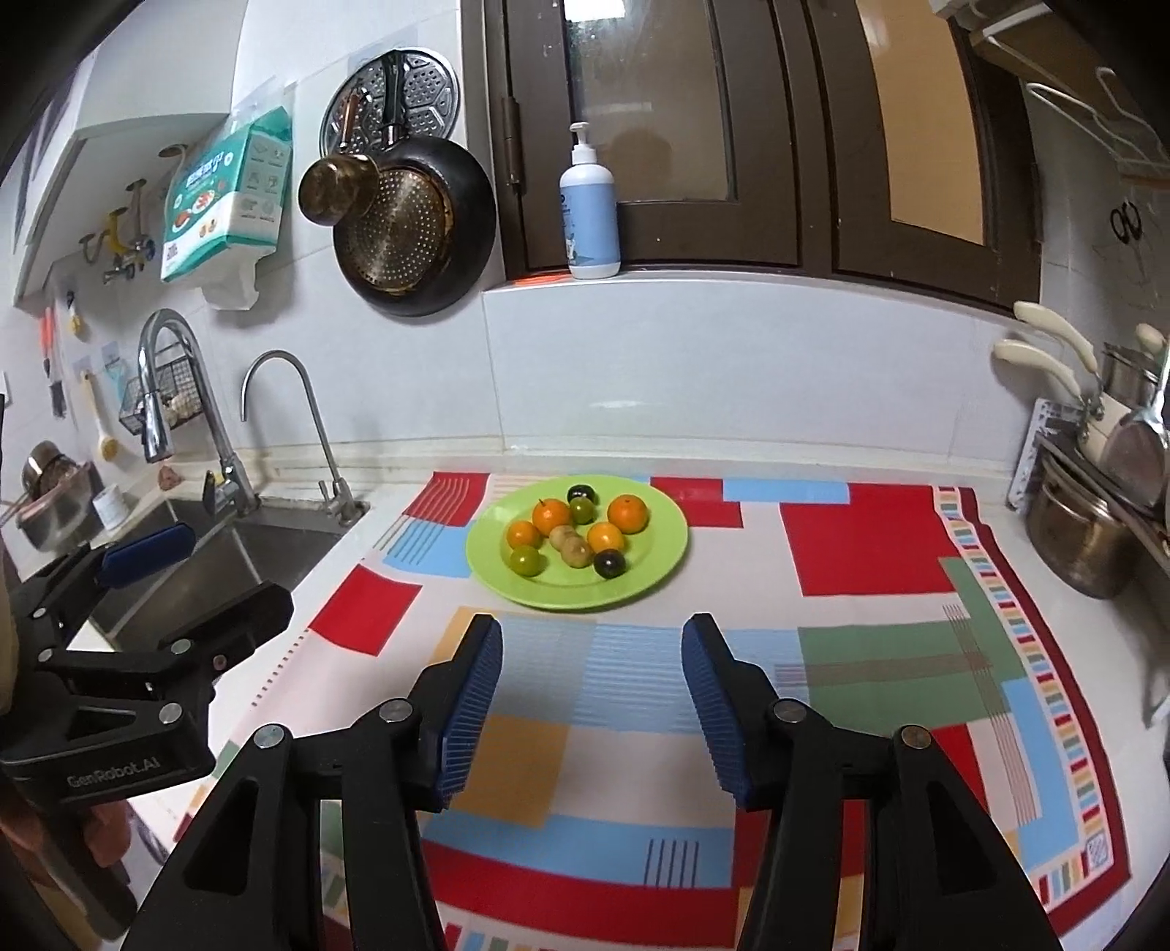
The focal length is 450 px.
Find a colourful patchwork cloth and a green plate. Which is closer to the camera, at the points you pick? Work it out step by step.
Colourful patchwork cloth: pixel (883, 609), depth ≈ 33.3 cm
Green plate: pixel (656, 549), depth ≈ 41.8 cm
Depths: 33.3 < 41.8
Answer: colourful patchwork cloth
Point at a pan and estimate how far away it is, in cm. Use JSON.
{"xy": [412, 216], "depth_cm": 38.4}
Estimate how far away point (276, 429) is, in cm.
63.6
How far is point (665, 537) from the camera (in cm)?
43.1
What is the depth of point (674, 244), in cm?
45.9
